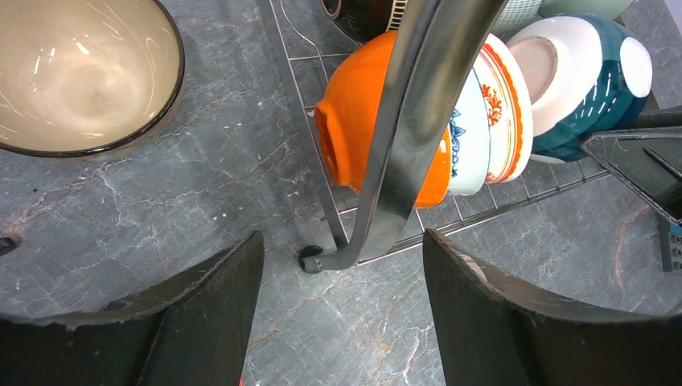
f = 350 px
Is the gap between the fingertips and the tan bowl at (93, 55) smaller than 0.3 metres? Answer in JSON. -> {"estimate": true}
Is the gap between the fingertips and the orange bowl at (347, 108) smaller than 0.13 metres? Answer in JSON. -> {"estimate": true}
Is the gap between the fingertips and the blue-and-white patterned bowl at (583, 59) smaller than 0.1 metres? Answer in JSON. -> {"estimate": false}
